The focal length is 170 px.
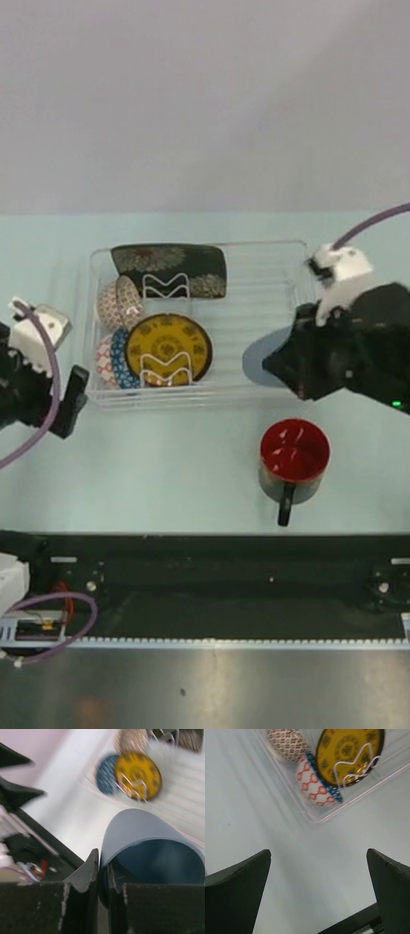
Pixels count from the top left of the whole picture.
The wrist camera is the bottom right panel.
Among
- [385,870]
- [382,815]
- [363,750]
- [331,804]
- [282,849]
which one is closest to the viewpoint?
[385,870]

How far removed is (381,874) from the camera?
10.8cm

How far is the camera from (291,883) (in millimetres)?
386

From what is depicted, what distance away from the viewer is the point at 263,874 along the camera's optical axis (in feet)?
0.438

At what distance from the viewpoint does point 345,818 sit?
1.249 feet

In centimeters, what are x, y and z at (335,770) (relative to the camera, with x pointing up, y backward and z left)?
(12.4, -33.8, -5.7)

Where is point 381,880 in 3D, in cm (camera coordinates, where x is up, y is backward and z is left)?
(-3.3, -10.9, -5.0)

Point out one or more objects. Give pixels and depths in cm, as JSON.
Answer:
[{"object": "rack", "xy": [310, 816], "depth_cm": 39.7}]

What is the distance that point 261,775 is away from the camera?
17.12 inches

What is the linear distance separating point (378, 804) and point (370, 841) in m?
0.087

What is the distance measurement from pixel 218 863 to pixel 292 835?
199 millimetres

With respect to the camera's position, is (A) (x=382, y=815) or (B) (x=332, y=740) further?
(A) (x=382, y=815)

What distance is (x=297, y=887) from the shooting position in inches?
15.06

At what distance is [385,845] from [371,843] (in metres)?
0.029

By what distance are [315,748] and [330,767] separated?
4.28 inches

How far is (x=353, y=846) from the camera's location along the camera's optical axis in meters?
0.370

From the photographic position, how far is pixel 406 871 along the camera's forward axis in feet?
0.280

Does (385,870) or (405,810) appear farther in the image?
(405,810)
